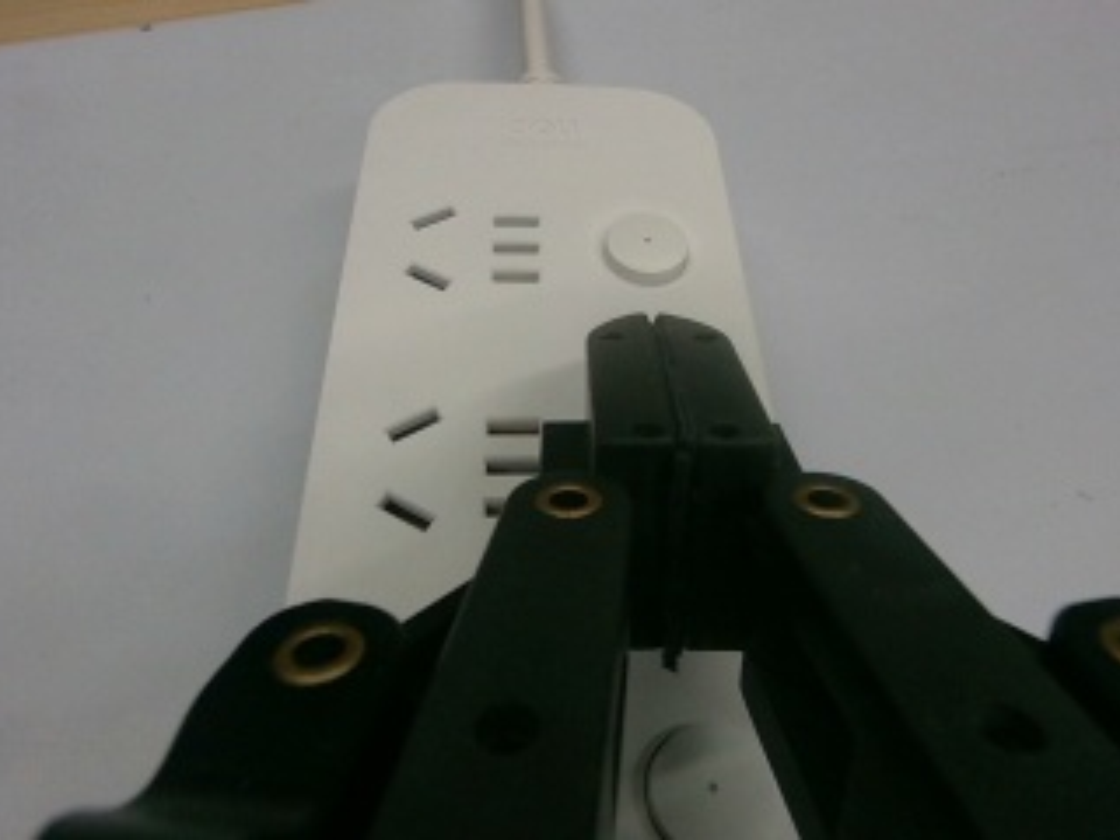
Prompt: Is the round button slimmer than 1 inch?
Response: Yes

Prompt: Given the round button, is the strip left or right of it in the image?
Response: Left

